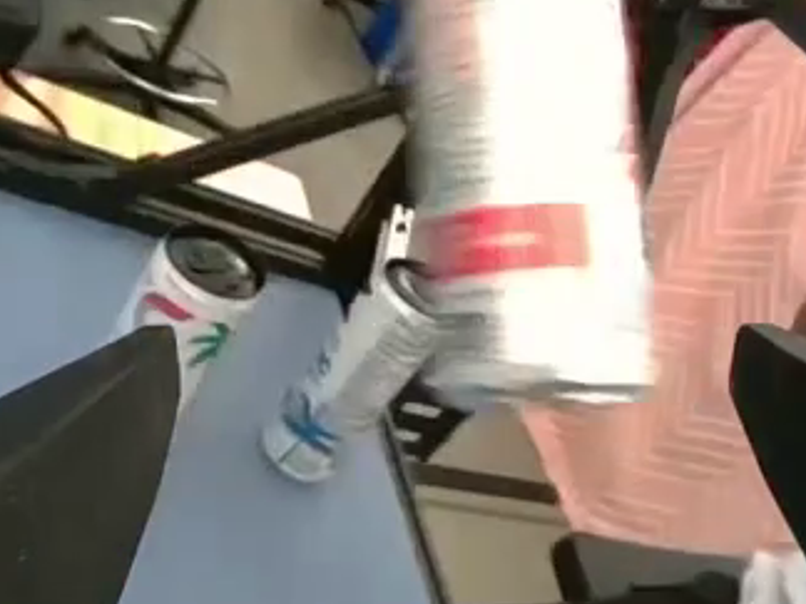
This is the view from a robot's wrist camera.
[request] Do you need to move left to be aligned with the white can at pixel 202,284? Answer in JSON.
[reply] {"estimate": true}
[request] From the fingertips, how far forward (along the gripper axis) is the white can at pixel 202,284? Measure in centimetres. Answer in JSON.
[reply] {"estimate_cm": 26}
